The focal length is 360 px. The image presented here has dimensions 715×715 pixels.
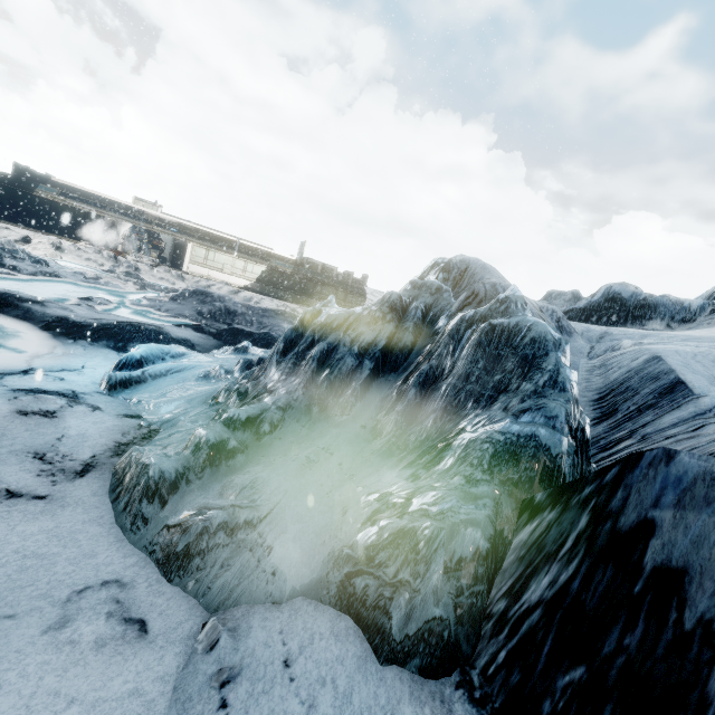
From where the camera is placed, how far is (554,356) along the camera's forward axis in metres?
4.03

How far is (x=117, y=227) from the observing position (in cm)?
3084

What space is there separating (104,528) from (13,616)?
1227 mm

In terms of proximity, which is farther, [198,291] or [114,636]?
[198,291]

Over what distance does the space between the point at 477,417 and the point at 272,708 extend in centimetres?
313

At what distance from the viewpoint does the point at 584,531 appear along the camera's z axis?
2666 mm

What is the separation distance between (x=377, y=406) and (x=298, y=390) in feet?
4.11

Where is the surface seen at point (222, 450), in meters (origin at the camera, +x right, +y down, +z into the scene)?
(-1.82, 1.26, 4.84)

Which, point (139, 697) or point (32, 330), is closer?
point (139, 697)

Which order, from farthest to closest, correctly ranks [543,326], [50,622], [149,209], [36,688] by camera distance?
[149,209]
[543,326]
[50,622]
[36,688]

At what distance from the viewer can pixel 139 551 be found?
13.8 feet

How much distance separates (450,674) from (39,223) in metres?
40.0

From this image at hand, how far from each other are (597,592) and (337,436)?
3.22 m

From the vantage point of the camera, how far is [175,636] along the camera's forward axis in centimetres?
339

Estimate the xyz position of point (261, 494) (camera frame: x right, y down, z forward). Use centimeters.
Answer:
(-115, 164, 429)

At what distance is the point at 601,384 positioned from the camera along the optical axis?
6.36 m

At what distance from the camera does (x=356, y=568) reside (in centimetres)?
346

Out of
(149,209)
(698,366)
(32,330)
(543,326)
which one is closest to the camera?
(543,326)

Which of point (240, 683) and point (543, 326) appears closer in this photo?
point (240, 683)

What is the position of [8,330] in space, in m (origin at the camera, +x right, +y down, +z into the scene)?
(-10.02, -0.79, 10.26)

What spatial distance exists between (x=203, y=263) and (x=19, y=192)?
14.1 metres

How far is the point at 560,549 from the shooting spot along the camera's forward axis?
2.77 meters

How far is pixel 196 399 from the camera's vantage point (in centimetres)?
743
